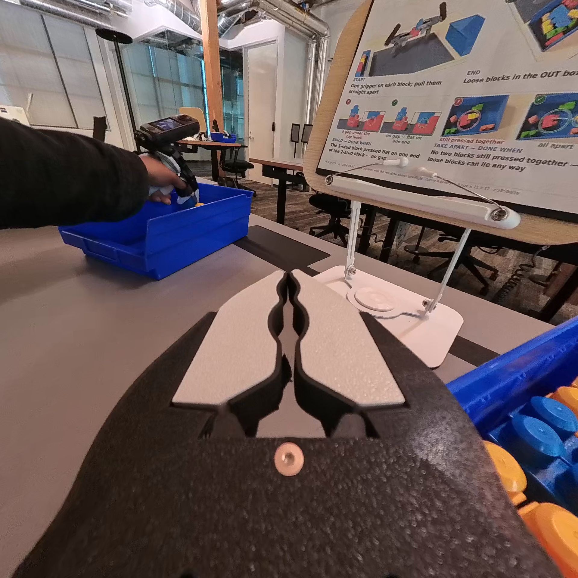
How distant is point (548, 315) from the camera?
4.651ft

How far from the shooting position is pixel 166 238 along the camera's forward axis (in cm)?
37.0

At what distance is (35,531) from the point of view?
0.474 ft

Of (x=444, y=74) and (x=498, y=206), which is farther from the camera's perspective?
(x=444, y=74)

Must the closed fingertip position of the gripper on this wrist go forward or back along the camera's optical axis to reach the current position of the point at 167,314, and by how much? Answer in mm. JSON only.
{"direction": "forward", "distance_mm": 179}

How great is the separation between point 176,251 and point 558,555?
1.514ft

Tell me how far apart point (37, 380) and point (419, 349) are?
1.314ft

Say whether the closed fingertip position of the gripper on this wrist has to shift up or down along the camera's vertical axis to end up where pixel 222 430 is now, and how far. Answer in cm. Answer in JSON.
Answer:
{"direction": "down", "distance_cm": 4.2}

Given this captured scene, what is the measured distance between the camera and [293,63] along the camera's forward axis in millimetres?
4371

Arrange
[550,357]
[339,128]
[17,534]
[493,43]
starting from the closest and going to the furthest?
[17,534], [550,357], [493,43], [339,128]

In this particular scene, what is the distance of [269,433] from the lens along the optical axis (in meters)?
0.203

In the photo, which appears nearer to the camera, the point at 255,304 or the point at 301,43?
the point at 255,304

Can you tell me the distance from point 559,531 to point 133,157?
0.559 meters

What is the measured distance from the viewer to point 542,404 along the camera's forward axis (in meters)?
0.175

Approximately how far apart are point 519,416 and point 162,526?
0.745 ft

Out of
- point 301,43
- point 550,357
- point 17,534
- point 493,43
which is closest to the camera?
point 17,534

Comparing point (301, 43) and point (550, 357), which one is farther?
point (301, 43)

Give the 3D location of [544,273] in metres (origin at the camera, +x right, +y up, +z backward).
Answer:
(2.438, 0.151, -2.318)

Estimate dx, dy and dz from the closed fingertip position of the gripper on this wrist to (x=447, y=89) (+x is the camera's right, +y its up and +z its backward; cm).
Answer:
(16.4, 19.8, -10.7)

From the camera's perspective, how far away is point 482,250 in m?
2.560

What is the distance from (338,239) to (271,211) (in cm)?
128.8

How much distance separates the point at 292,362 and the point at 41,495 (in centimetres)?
20.6

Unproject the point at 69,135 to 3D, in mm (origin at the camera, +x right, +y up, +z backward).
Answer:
(-285, 200, -315)

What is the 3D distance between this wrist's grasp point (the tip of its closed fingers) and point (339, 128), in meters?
0.287

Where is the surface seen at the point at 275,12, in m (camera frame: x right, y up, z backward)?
(-0.194, 3.995, -3.507)

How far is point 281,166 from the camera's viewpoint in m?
2.005

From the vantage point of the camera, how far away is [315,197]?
2.337m
